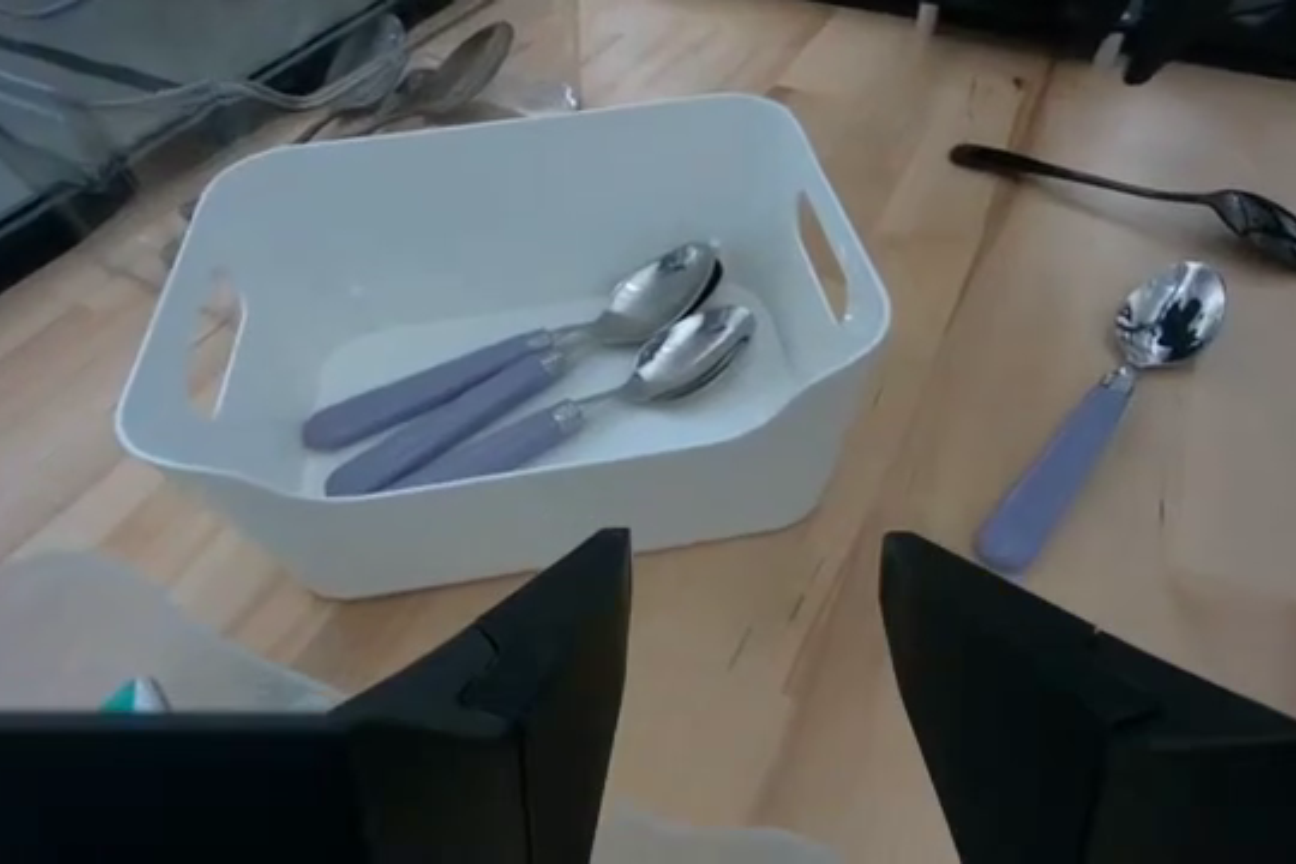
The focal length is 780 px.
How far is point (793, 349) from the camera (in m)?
0.285
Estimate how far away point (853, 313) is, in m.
0.221
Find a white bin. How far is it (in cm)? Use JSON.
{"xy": [524, 519], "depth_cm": 21.7}
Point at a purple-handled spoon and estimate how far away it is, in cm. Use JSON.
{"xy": [1095, 421], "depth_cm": 27.4}
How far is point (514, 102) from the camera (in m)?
0.435
